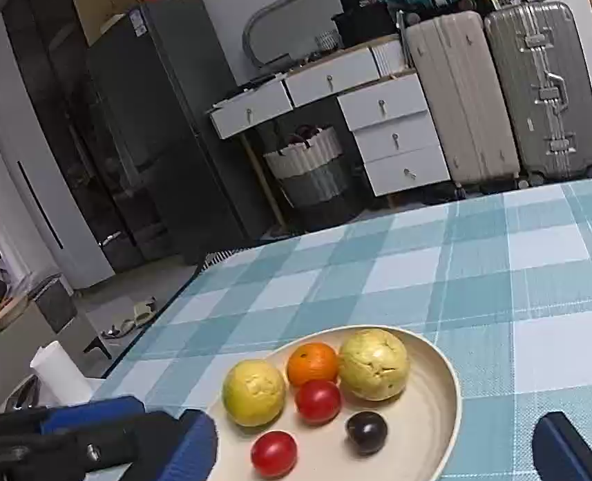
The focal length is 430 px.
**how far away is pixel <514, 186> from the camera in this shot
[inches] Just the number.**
60.2

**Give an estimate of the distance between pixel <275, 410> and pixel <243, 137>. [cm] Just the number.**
187.3

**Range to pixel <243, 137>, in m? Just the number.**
2.037

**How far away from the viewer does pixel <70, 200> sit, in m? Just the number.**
2.814

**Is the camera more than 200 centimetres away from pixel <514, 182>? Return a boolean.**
False

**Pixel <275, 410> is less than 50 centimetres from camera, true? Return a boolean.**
True

